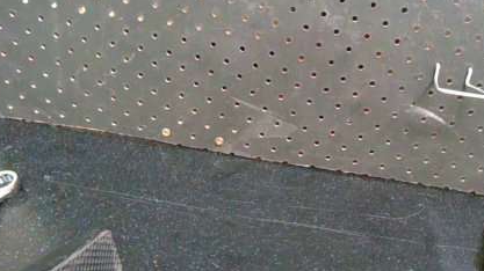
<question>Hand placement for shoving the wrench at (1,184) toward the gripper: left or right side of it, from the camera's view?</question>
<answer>Left.</answer>
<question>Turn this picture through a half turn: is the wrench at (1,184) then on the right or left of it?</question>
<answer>Right.</answer>
